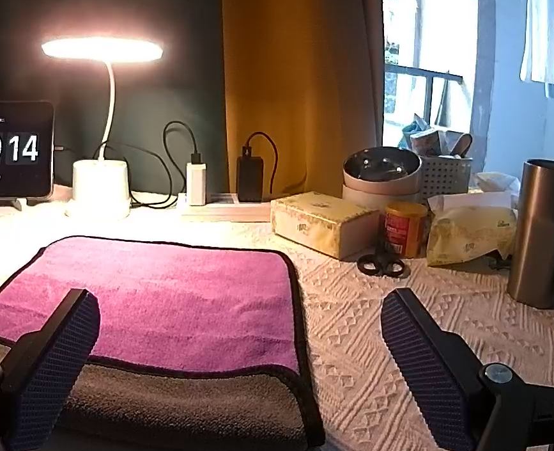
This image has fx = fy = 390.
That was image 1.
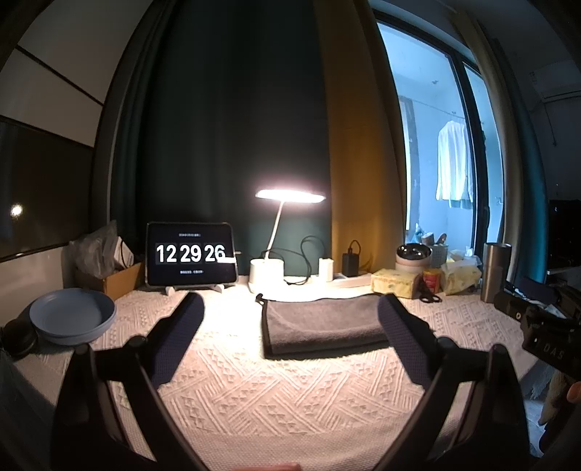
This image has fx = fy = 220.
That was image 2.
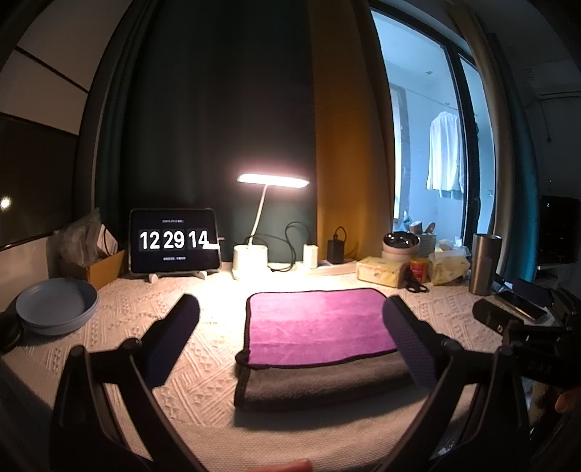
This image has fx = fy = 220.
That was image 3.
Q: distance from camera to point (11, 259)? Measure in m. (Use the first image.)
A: 0.388
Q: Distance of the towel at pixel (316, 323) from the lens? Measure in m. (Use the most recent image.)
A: 0.354
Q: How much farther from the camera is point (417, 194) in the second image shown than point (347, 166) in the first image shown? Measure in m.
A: 1.656
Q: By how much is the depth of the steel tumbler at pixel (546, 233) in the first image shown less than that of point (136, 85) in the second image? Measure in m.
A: 0.131
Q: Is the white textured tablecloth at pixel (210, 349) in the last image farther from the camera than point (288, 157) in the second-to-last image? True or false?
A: False.
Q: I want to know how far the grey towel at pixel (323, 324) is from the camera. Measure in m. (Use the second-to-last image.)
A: 0.382
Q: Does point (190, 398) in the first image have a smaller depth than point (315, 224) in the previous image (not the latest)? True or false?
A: True.
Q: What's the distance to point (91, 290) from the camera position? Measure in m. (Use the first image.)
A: 0.355
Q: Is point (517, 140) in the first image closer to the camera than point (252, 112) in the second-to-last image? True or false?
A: False.
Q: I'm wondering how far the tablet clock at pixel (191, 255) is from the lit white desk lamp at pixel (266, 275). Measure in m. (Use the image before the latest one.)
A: 0.211
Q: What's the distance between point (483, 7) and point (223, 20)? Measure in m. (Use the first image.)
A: 2.151
